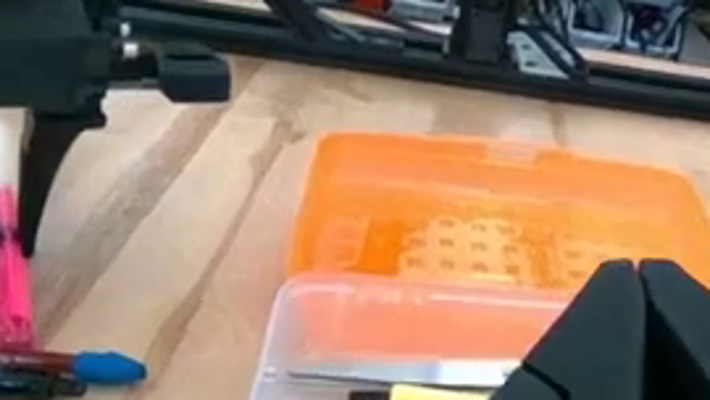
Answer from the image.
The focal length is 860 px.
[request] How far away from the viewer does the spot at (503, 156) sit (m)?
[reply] 0.478 m
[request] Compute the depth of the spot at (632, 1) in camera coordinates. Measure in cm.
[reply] 220.6 cm
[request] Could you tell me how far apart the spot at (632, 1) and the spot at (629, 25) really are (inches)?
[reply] 2.7 in
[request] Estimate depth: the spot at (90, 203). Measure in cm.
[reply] 49.0 cm
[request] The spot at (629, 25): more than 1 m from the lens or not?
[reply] Yes
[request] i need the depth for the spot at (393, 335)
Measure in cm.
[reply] 37.0 cm
